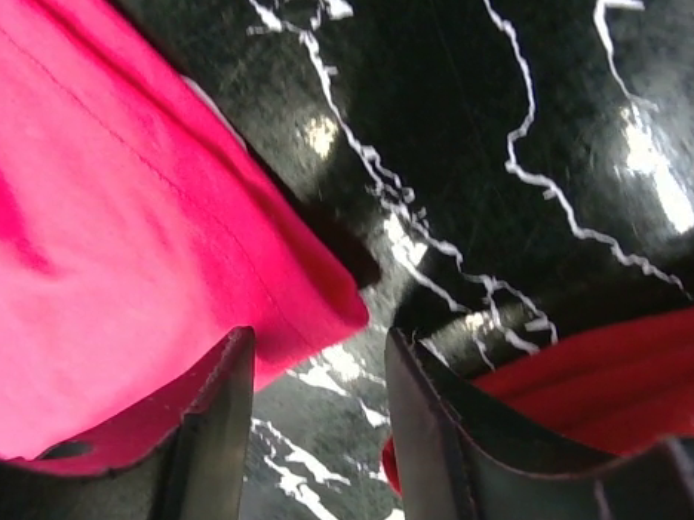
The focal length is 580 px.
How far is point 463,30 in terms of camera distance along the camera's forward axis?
107 millimetres

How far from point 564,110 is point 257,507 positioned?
0.179 meters

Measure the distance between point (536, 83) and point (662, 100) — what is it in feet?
0.072

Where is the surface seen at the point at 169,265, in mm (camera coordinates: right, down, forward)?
(-47, 2, 152)

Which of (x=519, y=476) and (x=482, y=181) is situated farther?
(x=482, y=181)

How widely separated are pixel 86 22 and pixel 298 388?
0.366ft

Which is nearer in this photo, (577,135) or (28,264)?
(577,135)

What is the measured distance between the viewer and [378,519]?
7.91 inches

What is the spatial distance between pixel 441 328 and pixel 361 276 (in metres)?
0.024

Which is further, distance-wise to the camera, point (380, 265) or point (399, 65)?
point (380, 265)

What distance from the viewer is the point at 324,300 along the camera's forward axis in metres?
0.143

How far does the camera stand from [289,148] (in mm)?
129

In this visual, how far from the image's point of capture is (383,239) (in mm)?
136

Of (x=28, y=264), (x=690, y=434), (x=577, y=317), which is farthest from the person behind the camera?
(x=28, y=264)

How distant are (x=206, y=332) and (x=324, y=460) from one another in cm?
6.2

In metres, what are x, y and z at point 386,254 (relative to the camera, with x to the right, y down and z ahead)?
(0.009, -0.001, 0.138)

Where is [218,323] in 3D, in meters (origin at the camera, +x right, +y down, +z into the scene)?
(-0.035, 0.018, 0.159)

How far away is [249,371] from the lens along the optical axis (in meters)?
0.134

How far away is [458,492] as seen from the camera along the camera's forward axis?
71 millimetres

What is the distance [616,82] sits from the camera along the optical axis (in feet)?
0.346

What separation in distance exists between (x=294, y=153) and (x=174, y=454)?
0.075m

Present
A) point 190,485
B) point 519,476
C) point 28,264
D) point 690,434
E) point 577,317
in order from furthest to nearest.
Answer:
point 28,264 → point 577,317 → point 690,434 → point 190,485 → point 519,476

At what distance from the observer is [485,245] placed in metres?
0.130
